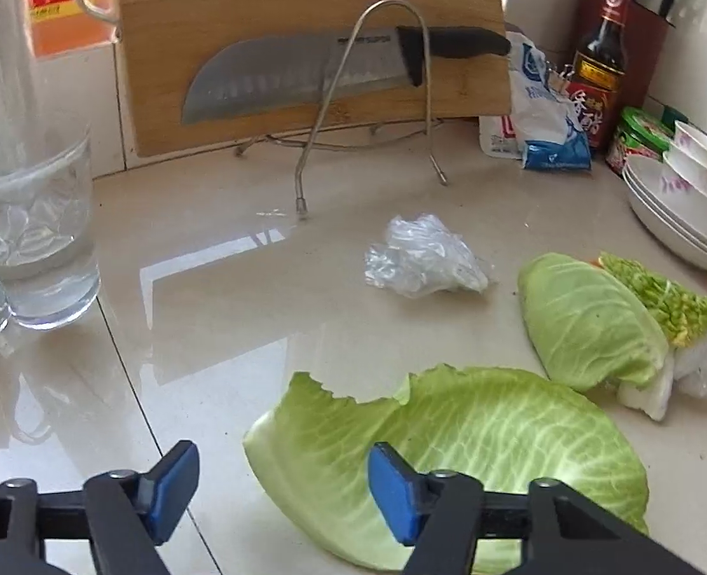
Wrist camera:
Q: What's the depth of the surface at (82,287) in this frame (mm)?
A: 225
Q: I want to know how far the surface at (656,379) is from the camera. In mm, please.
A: 238
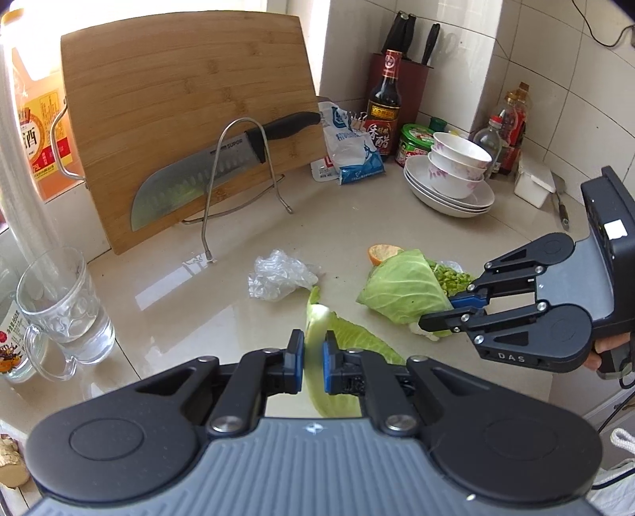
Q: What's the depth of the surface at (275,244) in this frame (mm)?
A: 380
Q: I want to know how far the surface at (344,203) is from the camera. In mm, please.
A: 467
